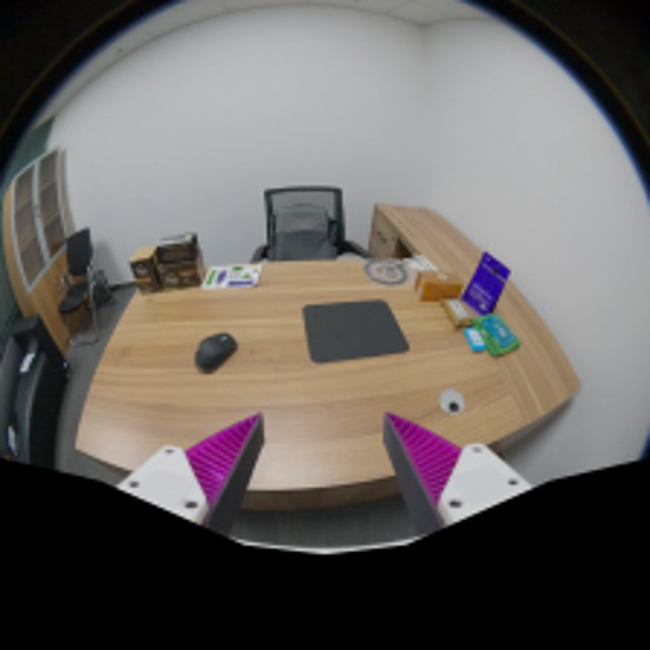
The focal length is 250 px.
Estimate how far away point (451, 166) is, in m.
1.266
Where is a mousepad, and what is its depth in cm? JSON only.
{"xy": [335, 329], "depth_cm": 66.7}
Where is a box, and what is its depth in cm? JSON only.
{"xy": [430, 285], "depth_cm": 74.0}
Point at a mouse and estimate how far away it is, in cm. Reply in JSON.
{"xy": [213, 349], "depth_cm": 54.0}
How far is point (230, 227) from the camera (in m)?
1.806
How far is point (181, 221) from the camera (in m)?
1.673
